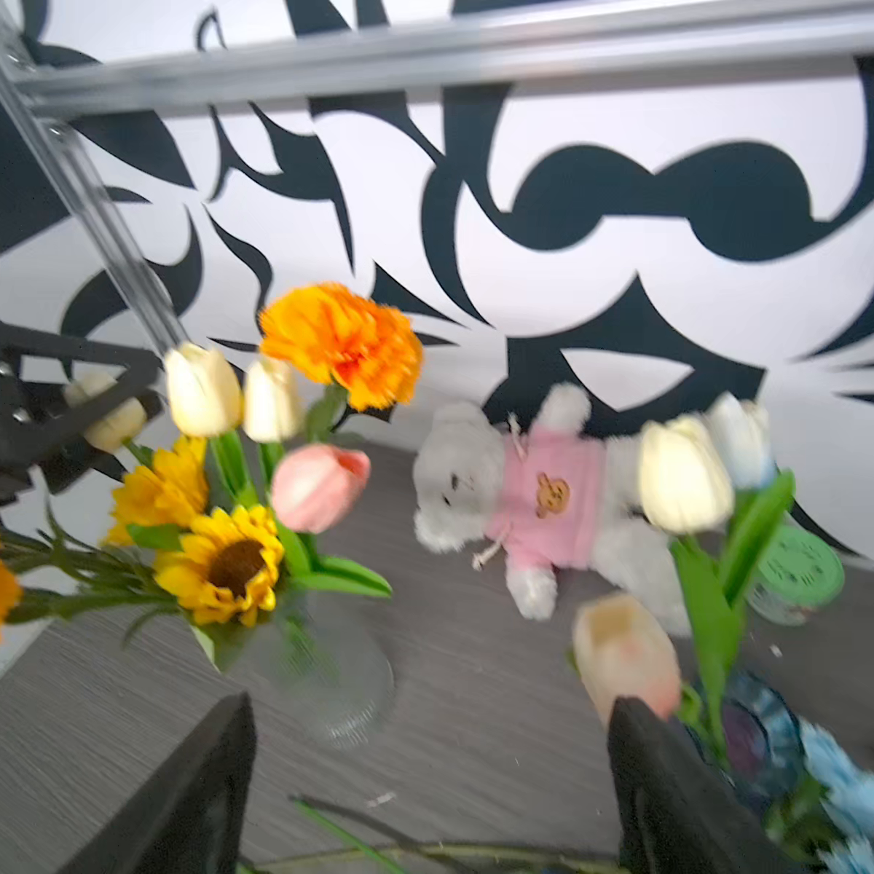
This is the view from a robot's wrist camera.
Would the NumPy slice img[:, img.shape[1] // 2:] include the sunflower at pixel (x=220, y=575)?
Answer: No.
If you crop this photo from the top edge downward, is the orange marigold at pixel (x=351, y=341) the last of the two to be cut away, compared with the teddy?
Answer: No.
To place a cup beside the teddy on the side away from the orange marigold, should it go right or left of the teddy in the image?
Answer: Right.
Would a student be correct in claiming the camera is closer to the teddy than to the orange marigold?
Answer: No.
A gripper starting at the camera moves straight at a fixed speed. Which of the orange marigold or the teddy takes more time to reach?
Answer: The teddy.
If this photo were printed on clear film and viewed from the back, would the orange marigold be on the left or right of the teddy?
Answer: Right.
